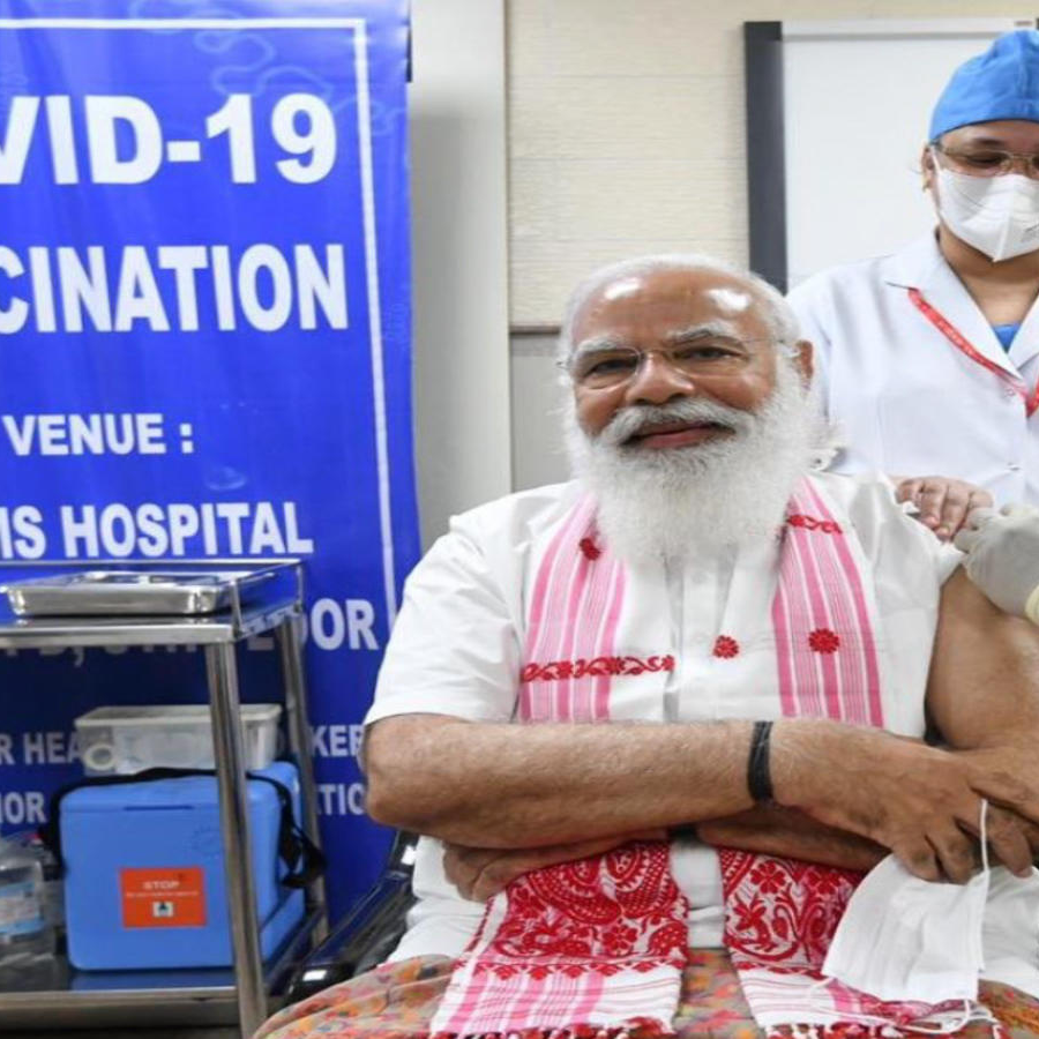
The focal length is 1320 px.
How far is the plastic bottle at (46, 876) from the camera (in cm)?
261.9
